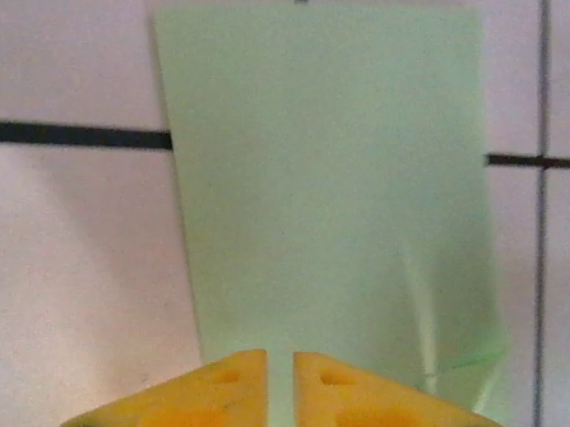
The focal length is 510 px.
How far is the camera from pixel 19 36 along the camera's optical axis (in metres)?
0.08

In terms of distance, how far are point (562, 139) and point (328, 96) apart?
10.5 centimetres

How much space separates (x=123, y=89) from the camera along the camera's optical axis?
9.3cm

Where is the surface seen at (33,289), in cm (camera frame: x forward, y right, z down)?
(8.7, -4.4, 1.3)

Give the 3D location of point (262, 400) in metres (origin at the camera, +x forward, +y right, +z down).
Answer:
(0.072, -0.003, 0.026)

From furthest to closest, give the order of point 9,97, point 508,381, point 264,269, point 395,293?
point 508,381 > point 395,293 > point 264,269 > point 9,97

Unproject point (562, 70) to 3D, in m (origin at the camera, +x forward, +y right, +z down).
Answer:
(0.176, 0.097, -0.050)

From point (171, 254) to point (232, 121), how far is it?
30 mm

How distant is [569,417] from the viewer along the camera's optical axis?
188 millimetres

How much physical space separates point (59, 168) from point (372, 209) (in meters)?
0.07

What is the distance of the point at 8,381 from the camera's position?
0.09 meters

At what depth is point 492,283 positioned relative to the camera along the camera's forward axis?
15.9 cm

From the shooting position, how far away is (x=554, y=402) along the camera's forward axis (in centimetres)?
18.2

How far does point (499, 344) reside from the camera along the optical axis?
162mm

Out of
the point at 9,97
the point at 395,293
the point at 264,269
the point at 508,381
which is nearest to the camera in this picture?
the point at 9,97

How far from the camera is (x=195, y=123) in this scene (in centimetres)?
10.1

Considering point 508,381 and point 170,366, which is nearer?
point 170,366

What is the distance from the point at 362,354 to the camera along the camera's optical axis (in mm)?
130

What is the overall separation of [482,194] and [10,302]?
0.422 ft

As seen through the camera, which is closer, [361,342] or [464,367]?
[361,342]

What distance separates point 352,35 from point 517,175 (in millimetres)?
77

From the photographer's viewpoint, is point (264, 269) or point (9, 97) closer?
point (9, 97)

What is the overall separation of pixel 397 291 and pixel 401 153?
3.7 cm
